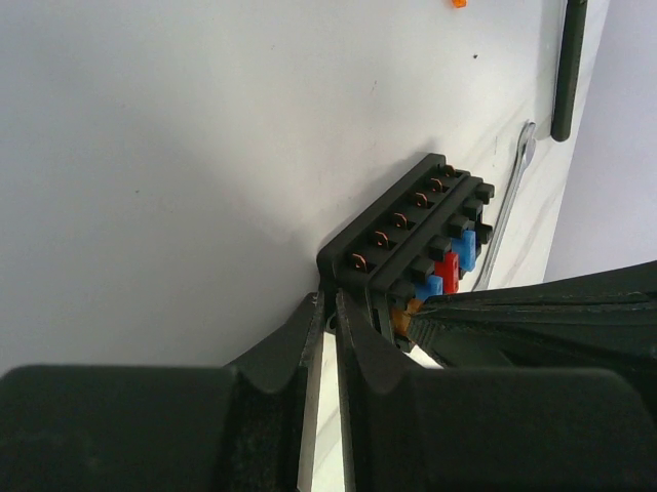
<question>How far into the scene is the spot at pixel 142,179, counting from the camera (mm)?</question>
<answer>~88 millimetres</answer>
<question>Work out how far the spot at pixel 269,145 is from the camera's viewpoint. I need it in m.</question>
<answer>~0.115 metres</answer>
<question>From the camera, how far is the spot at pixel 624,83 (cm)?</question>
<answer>~50.3 centimetres</answer>
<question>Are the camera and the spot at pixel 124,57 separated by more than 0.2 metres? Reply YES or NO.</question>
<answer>NO</answer>
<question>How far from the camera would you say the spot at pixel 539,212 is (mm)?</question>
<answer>~456 millimetres</answer>
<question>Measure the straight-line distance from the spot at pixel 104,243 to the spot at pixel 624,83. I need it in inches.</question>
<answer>~24.8 inches</answer>
